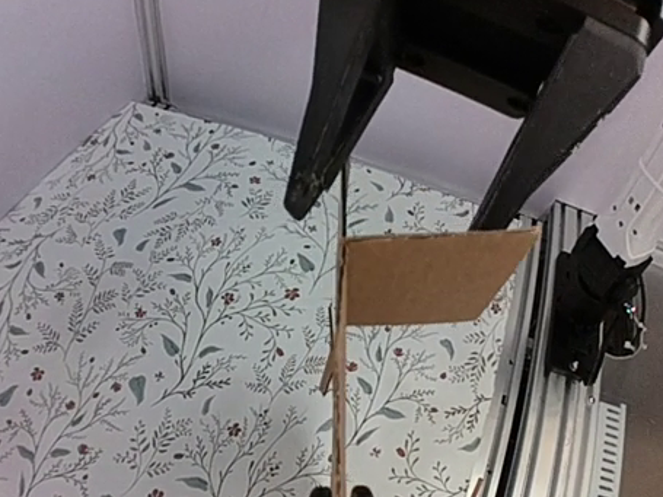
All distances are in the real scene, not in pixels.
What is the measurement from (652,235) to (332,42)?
1.483 ft

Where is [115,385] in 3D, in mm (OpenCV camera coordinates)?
(-232, 146, 487)

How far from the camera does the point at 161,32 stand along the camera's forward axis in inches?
31.36

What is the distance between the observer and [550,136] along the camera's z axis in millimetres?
112

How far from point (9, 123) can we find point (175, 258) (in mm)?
319

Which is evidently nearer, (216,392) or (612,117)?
(216,392)

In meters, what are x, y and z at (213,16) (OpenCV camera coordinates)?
(-0.194, -0.380, 0.741)

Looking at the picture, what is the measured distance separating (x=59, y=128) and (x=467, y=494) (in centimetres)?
75.0

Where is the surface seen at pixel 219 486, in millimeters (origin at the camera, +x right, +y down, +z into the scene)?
(-108, 226, 430)

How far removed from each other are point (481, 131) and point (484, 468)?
47.2 centimetres

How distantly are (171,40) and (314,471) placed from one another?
2.415 ft

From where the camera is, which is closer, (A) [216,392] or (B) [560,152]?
(B) [560,152]

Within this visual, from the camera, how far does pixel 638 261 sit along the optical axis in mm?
456

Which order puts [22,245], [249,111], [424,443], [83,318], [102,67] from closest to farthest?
[424,443] < [83,318] < [22,245] < [102,67] < [249,111]

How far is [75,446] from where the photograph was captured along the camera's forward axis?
434 mm

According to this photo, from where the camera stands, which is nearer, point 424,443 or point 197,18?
point 424,443

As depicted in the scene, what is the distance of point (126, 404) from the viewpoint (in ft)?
1.555

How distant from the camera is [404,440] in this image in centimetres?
47.7

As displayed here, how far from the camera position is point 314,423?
1.585 feet

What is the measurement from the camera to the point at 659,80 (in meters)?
0.555

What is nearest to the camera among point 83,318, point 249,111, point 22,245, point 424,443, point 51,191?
point 424,443

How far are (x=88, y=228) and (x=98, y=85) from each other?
0.893 feet

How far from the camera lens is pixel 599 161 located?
675 millimetres
